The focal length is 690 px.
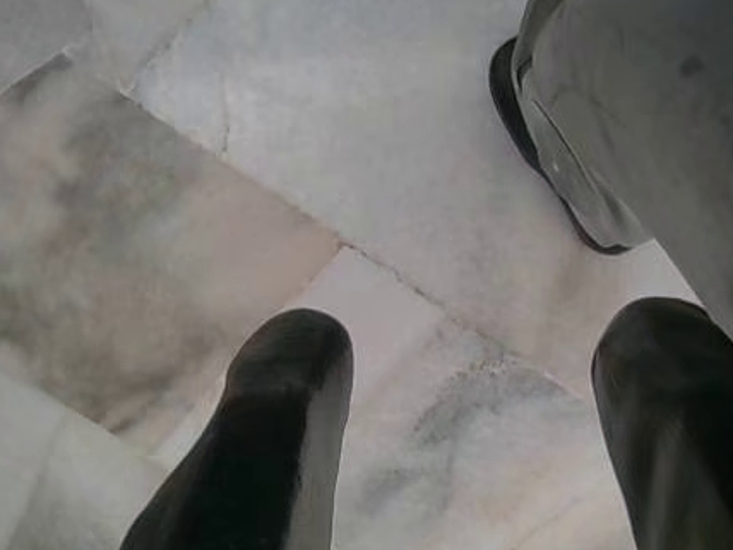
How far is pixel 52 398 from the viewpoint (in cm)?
67.3

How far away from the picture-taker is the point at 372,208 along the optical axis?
58.3 centimetres

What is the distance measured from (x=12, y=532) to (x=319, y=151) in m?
0.510

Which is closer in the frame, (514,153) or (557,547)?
(514,153)

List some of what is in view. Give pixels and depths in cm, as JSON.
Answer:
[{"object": "marble floor", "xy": [81, 251], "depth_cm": 63.2}]

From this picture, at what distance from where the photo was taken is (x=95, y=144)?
60.7 centimetres

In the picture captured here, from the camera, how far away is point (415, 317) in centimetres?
59.9

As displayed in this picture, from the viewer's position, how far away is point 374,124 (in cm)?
56.7

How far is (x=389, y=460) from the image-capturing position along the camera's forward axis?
63.5 cm

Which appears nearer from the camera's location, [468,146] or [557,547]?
[468,146]

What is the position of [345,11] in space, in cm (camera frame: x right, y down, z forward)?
(-1.5, -20.4, 55.1)

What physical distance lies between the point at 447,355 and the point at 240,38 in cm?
31.1

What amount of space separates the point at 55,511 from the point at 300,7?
53.9 centimetres

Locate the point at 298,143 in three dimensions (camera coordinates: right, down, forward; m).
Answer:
(-0.054, -0.107, 0.580)

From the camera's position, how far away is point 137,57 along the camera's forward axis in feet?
1.917

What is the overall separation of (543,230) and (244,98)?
0.267m

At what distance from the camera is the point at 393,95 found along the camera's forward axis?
0.560 meters
